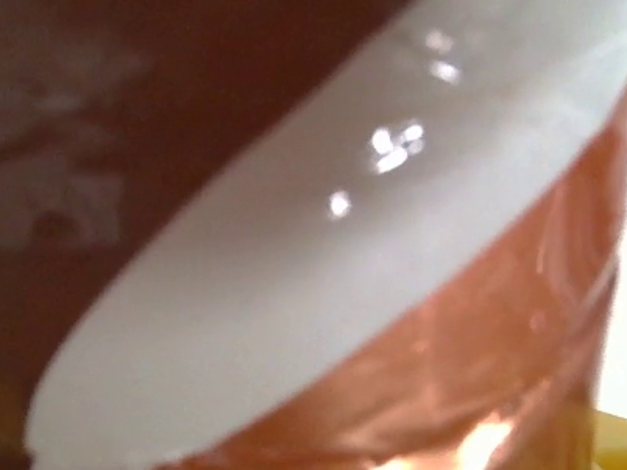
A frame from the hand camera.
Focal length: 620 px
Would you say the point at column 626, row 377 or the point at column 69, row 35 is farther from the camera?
The point at column 626, row 377.
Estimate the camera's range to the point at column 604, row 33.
9.7 cm.
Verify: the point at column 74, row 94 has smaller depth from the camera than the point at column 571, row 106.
Yes.
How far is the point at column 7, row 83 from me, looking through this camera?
7.3 cm.
